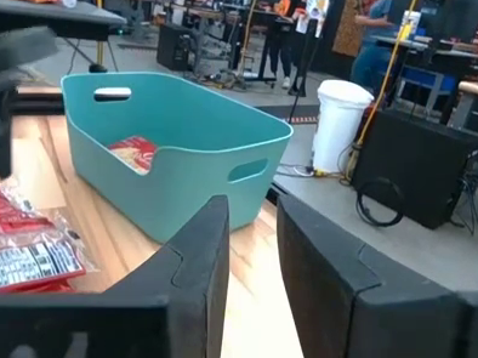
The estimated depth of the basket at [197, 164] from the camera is 35.9 cm.
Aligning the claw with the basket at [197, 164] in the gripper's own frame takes 3.1 cm to the left and 9.0 cm down.
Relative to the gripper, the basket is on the left.
